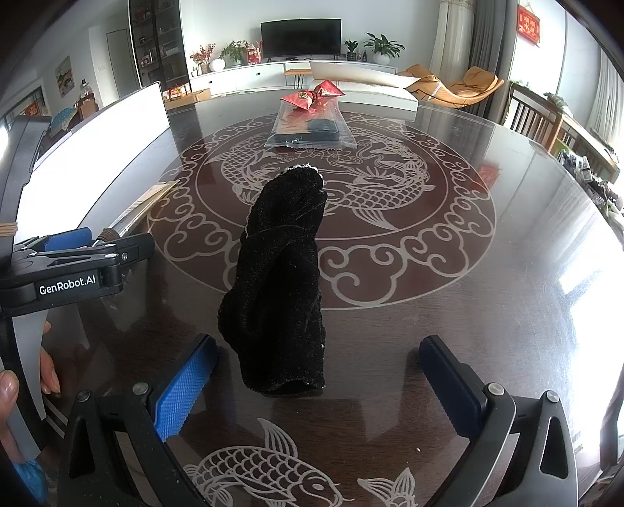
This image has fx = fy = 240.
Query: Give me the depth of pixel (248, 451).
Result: 8.6cm
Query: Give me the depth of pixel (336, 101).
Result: 31.9cm
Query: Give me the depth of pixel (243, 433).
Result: 9.1cm
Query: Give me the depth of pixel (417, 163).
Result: 22.6cm
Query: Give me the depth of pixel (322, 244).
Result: 15.7cm
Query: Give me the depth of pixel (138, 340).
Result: 11.6cm
